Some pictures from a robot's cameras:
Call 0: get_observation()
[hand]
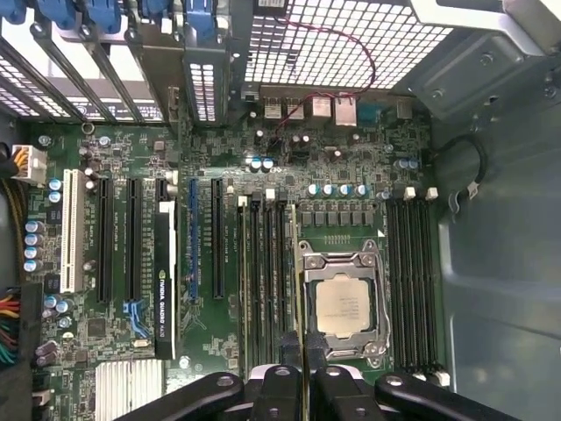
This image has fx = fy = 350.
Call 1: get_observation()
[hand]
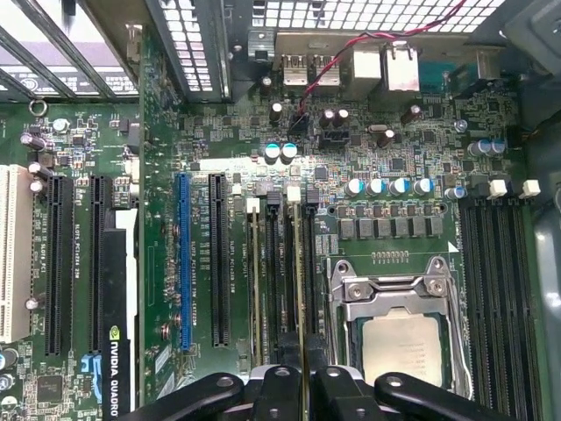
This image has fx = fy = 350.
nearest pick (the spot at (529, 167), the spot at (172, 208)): The spot at (172, 208)
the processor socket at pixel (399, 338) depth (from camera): 0.186 metres
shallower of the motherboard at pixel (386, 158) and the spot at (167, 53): The spot at (167, 53)
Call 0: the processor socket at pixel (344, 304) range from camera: 0.271 metres
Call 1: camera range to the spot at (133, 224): 0.120 metres
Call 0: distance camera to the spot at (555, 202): 0.197 metres
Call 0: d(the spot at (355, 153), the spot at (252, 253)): 0.120 metres
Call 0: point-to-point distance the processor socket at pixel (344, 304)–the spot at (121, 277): 0.169 metres
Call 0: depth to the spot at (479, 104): 0.225 metres
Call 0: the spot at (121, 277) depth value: 0.254 metres
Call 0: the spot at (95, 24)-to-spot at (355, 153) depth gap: 0.136 metres
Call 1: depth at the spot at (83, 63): 0.155 metres
